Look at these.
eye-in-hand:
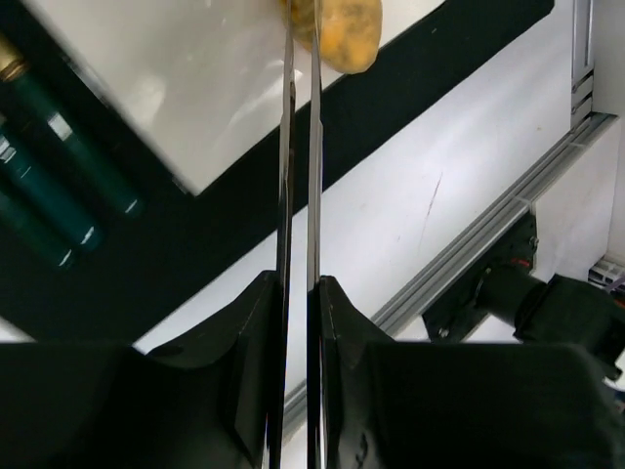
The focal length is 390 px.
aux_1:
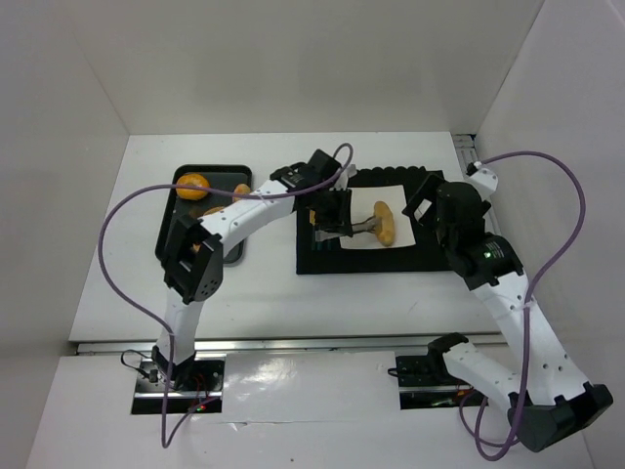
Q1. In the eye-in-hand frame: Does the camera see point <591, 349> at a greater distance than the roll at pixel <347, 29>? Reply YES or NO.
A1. YES.

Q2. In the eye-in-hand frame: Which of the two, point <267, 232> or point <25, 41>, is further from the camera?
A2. Point <267, 232> sits farther back.

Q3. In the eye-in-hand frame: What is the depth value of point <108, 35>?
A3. Close to 17.4 cm.

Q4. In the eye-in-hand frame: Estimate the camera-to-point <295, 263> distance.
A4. 30.3 cm from the camera.

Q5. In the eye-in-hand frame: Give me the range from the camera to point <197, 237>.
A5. 24.3 cm or so.

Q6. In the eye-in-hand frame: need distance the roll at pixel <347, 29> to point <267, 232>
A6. Straight line: 13.6 cm.

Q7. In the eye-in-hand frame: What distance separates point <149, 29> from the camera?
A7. It's roughly 18.2 cm from the lens.

